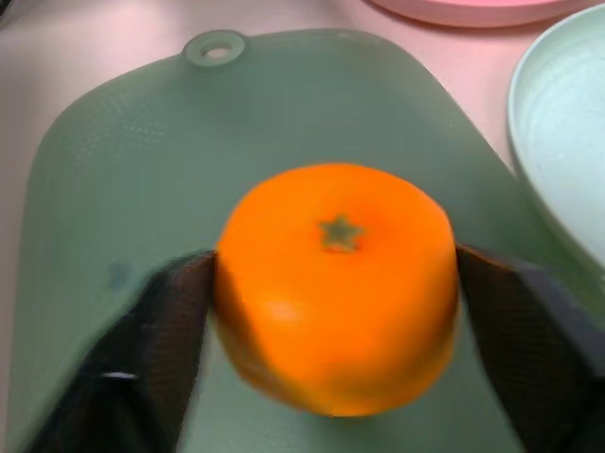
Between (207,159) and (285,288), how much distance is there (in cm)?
12.2

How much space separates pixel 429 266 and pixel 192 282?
5.4cm

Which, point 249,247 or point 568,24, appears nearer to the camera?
point 249,247

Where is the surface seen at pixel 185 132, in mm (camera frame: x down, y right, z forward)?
(-49, -59, 196)

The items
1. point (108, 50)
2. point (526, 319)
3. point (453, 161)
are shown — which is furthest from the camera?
point (108, 50)

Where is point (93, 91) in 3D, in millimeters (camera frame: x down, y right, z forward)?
(-80, -121, 218)

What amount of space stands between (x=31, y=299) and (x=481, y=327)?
17.3 centimetres

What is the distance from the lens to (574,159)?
0.175 meters

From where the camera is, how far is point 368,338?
78 millimetres

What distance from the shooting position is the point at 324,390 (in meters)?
0.078

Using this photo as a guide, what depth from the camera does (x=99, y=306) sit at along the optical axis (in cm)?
15.5

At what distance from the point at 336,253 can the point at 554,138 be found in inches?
6.23

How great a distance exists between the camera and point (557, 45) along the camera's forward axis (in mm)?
190

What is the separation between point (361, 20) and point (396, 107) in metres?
0.082

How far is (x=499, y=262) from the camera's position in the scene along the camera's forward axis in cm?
7.8

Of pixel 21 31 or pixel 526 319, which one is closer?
pixel 526 319

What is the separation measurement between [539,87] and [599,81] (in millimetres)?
36

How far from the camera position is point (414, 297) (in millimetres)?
83

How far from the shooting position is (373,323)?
0.258 ft

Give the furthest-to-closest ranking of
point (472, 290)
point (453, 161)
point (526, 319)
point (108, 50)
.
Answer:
point (108, 50) → point (453, 161) → point (472, 290) → point (526, 319)

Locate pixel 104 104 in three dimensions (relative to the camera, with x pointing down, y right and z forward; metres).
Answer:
(-0.069, -0.110, 0.211)

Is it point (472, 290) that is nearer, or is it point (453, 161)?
point (472, 290)

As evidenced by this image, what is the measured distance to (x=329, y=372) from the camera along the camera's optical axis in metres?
0.077
